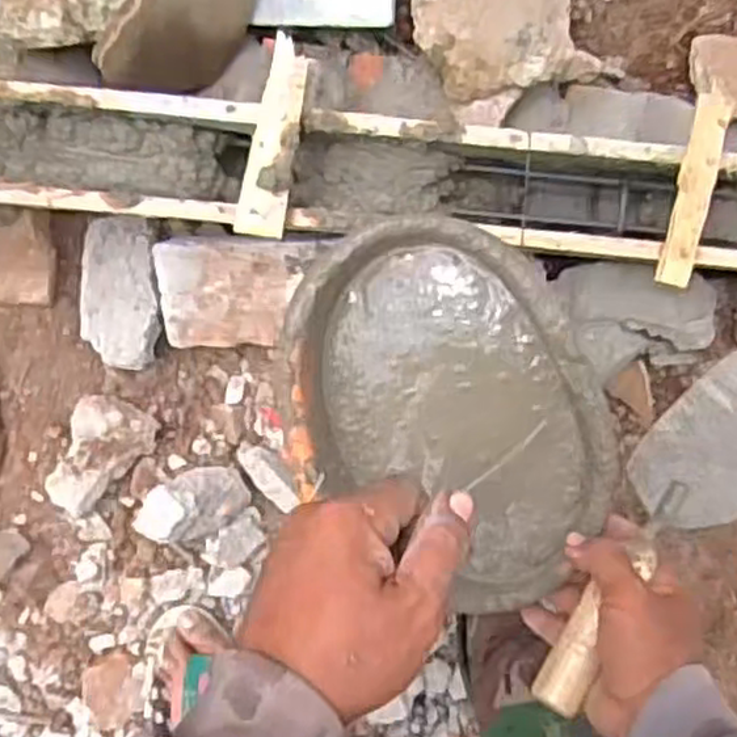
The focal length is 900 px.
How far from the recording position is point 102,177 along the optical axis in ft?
2.726

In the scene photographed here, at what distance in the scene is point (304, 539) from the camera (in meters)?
0.405

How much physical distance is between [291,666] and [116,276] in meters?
0.672

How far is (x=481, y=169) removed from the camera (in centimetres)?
91.1

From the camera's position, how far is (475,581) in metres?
0.648

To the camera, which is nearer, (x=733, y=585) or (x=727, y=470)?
(x=727, y=470)

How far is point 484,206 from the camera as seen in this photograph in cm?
95.6

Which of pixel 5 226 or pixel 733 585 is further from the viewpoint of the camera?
pixel 733 585

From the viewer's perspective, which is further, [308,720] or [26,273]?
[26,273]

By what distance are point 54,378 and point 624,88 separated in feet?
2.410

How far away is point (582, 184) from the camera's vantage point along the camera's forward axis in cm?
101.3

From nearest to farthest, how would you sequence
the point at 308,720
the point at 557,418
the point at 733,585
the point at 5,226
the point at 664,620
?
the point at 308,720 < the point at 664,620 < the point at 557,418 < the point at 5,226 < the point at 733,585

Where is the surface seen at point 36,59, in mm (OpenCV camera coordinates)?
(-339, -315, 919)

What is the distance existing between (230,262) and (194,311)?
2.78 inches

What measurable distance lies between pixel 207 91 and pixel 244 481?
0.429 m

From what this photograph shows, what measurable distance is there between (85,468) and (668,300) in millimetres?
663

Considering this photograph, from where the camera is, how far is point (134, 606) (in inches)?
40.72

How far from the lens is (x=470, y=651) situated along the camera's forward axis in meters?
0.852

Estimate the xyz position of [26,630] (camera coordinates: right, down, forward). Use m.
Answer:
(-0.381, 0.292, 1.017)

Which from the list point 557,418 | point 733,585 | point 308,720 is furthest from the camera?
point 733,585

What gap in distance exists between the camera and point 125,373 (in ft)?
3.250

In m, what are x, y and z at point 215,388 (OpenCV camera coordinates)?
(-0.173, 0.023, 1.021)

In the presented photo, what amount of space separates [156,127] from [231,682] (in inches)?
23.07
